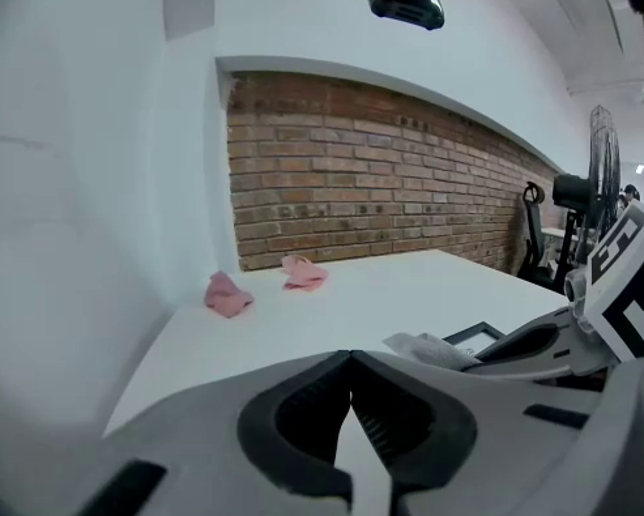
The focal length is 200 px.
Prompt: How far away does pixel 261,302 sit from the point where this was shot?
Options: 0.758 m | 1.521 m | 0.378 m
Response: 0.378 m

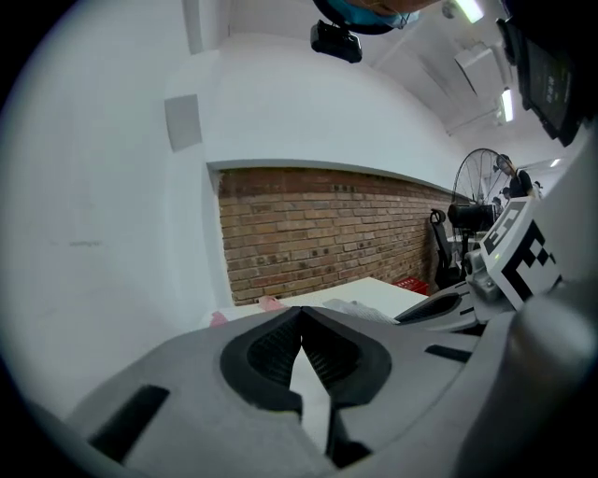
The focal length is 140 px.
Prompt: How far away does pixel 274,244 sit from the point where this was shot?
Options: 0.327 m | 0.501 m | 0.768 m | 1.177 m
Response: 0.768 m

